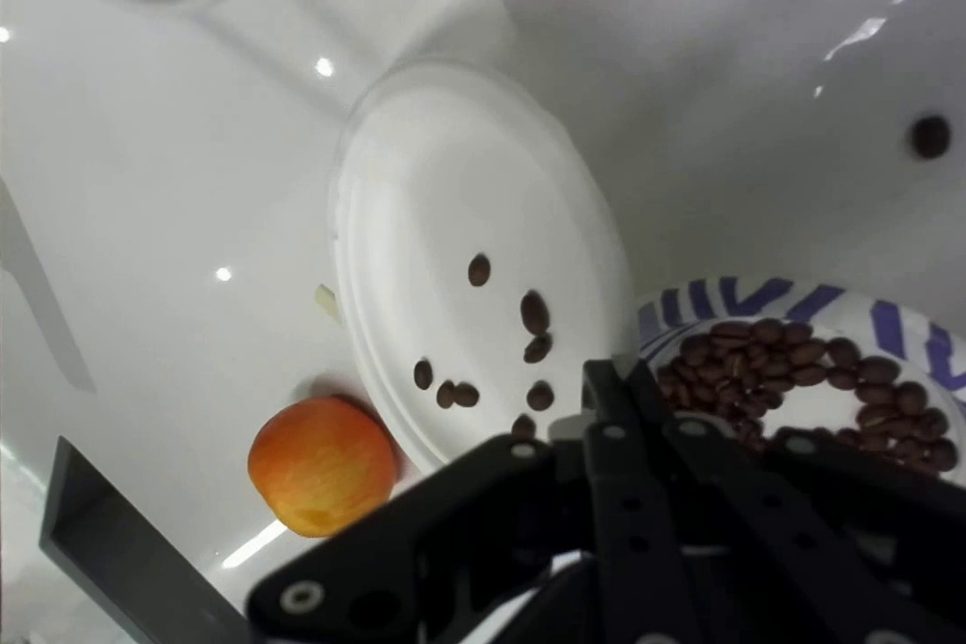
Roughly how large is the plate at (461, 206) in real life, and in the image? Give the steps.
True size ≈ 11.3 cm
Opposite edges: (419, 65), (521, 417)
Apparent size = √((521 − 419)² + (417 − 65)²) = 366 px
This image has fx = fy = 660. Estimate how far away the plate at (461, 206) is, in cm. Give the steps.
Depth = focal length × true size ÷ apparent size = 660 × 11.3 ÷ 366 = 20.4 cm
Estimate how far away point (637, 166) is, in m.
0.208
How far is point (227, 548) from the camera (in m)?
0.608
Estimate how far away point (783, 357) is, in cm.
19.8
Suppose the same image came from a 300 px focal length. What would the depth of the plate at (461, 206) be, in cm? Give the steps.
Depth = focal length × true size ÷ apparent size = 300 × 11.3 ÷ 366 = 9.3 cm
